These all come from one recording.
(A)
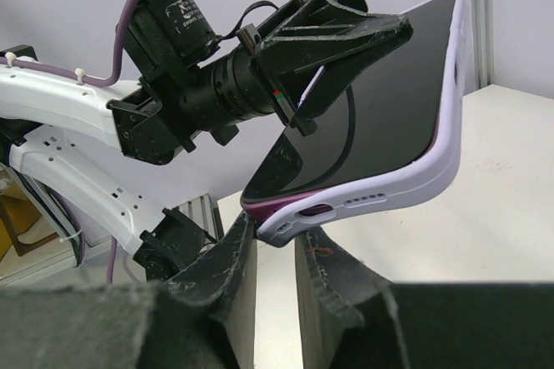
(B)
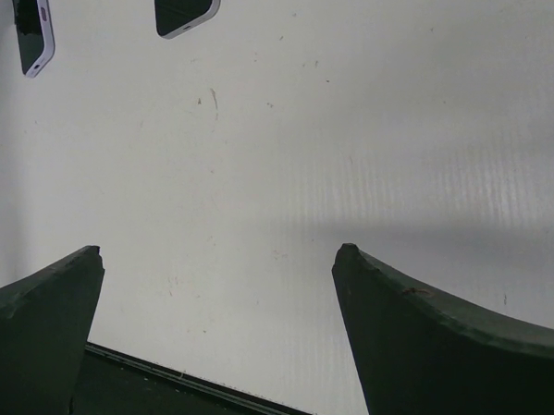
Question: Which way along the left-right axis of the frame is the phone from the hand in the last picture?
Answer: Left.

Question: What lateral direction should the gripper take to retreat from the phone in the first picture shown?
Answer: Left.

